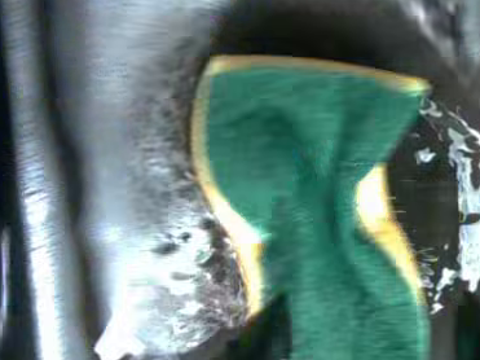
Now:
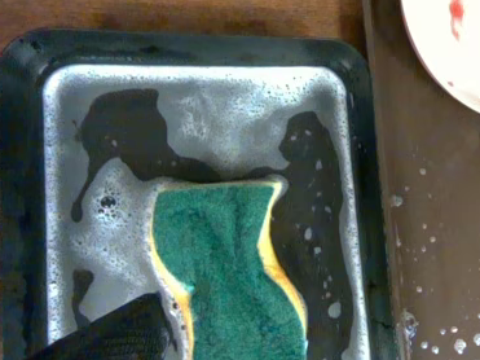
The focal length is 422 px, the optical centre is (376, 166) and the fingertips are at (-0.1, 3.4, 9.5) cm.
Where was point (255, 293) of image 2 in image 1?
[350, 258]
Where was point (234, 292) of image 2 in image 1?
[326, 255]
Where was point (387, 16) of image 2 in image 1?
out of view
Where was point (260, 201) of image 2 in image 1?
[387, 120]
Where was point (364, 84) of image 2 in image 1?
out of view
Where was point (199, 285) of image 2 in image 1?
[278, 237]
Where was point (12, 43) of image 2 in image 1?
out of view
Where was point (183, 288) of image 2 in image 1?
[253, 234]
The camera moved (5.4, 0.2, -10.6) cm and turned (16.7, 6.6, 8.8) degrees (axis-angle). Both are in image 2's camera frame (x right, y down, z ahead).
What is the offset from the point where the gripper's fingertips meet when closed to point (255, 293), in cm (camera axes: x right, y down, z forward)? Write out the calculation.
Same point in image 1: (350, 258)
Lens distortion: small
With the camera's turn undone = (350, 258) rotated by (-16.7, -6.6, -8.8) degrees = (321, 409)
Parallax in y = 409 − 293 = 116 px
Pixels from centre = 409 − 166 = 243 px
Depth = (focal length × move down − pixels from centre × move ahead) ÷ parallax = (422 × 0.2 − 243 × (-10.6)) ÷ 116 = (84.4 − (-2575.8)) ÷ 116 = 2660.2 ÷ 116 = 22.9 cm
Right of the camera = (x − centre x) × depth ÷ focal length = (255 − 376) × 22.9 ÷ 422 = -6.6 cm
Down from the camera = (y − centre y) × depth ÷ focal length = (293 − 166) × 22.9 ÷ 422 = 6.9 cm
From the fingertips = (right, down, depth) − fingertips = (-6.6, 6.9, 22.9) − (-0.1, 3.4, 9.5) = (-6.5, 3.5, 13.4) cm
Between the fingers? no
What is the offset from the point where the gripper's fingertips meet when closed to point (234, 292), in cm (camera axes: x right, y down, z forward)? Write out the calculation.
Same point in image 1: (326, 255)
Lens distortion: small
With the camera's turn undone = (326, 255) rotated by (-16.7, -6.6, -8.8) degrees = (293, 411)
Parallax in y = 411 − 292 = 119 px
Pixels from centre = 411 − 166 = 245 px
Depth = (focal length × move down − pixels from centre × move ahead) ÷ parallax = (422 × 0.2 − 245 × (-10.6)) ÷ 119 = (84.4 − (-2597)) ÷ 119 = 2681.4 ÷ 119 = 22.5 cm
Right of the camera = (x − centre x) × depth ÷ focal length = (234 − 376) × 22.5 ÷ 422 = -7.6 cm
Down from the camera = (y − centre y) × depth ÷ focal length = (292 − 166) × 22.5 ÷ 422 = 6.7 cm
From the fingertips = (right, down, depth) − fingertips = (-7.6, 6.7, 22.5) − (-0.1, 3.4, 9.5) = (-7.5, 3.3, 13.0) cm
Between the fingers? no
